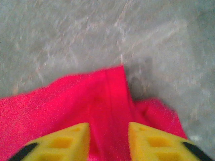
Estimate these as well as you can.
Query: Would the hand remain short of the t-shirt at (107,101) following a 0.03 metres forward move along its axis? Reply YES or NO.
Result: YES
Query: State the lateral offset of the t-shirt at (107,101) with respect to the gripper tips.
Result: 0.002 metres to the left
